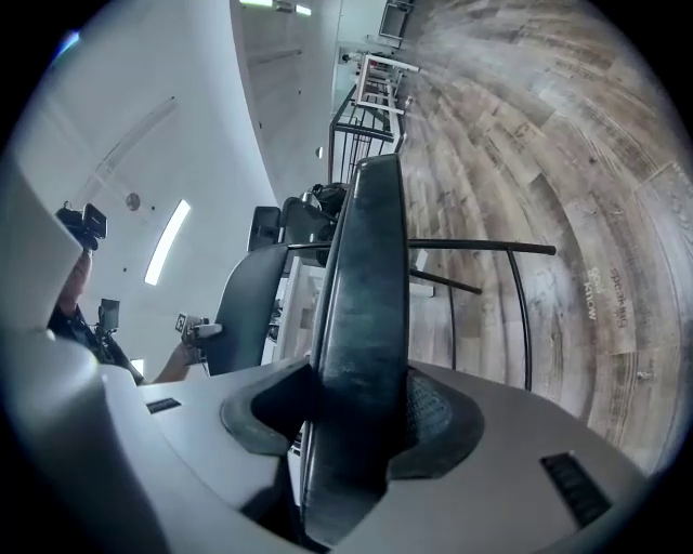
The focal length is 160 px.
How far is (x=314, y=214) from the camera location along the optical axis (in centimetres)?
103.1

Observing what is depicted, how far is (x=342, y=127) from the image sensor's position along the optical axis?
1.824 metres

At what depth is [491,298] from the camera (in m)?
0.474

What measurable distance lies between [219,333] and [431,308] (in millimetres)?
958

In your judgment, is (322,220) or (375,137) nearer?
(322,220)

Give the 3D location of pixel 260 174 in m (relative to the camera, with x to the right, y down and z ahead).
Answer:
(-1.645, -1.872, 2.509)

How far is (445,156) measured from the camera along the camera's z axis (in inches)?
32.31

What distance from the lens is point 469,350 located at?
52.3 centimetres

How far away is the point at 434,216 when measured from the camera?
3.087ft

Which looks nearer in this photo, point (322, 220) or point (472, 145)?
point (472, 145)

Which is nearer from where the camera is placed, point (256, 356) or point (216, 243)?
point (256, 356)

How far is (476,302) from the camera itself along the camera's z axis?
0.539 m

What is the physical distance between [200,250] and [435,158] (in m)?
4.101

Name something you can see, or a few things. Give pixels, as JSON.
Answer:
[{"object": "thin metal legs", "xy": [475, 246]}]

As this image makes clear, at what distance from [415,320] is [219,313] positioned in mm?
1037

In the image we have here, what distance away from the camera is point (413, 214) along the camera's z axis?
1.287 metres

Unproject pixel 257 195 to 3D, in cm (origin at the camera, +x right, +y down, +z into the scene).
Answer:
(-202.2, -176.8, 308.1)

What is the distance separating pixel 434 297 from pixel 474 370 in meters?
0.445
